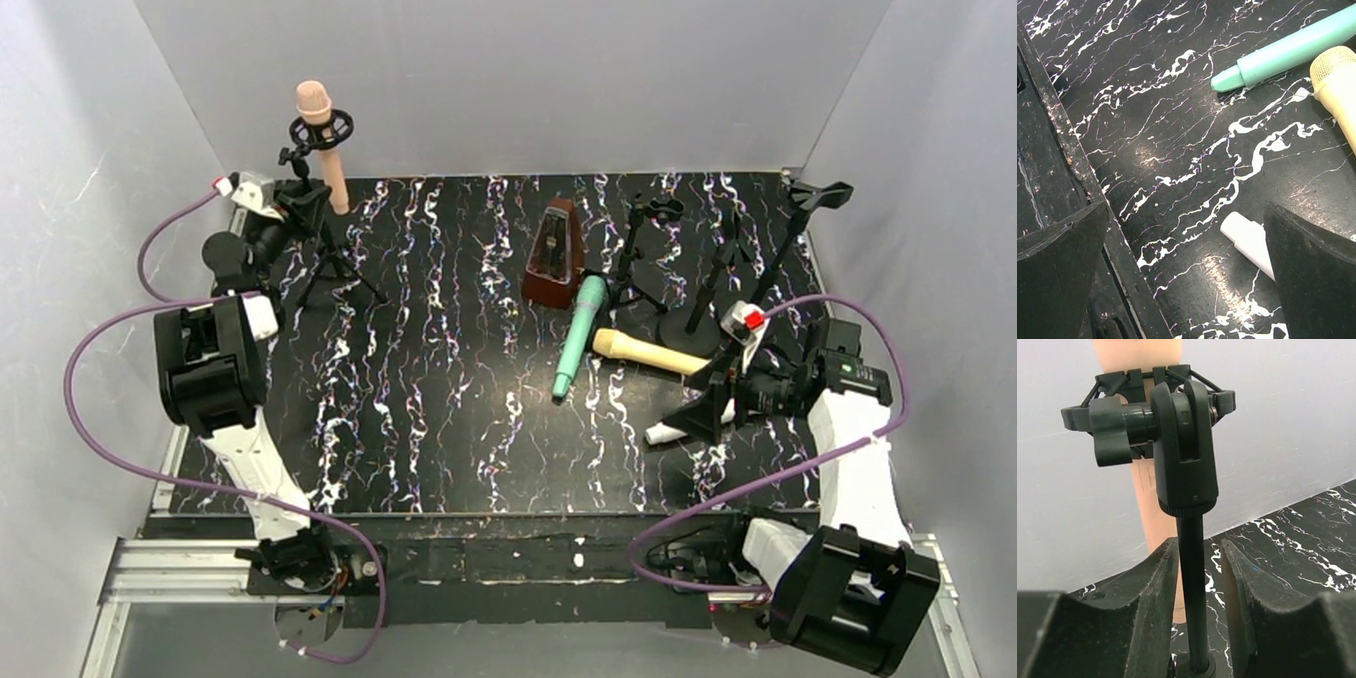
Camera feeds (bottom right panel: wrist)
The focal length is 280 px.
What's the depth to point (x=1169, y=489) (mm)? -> Depth: 90 mm.
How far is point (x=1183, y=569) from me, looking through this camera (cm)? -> Point (x=1183, y=569) sits about 12.1 cm away.
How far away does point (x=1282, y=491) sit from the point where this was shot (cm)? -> Close to 56.7 cm.
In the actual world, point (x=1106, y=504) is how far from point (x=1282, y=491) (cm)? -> Best guess: 35.8 cm.
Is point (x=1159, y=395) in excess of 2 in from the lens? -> yes
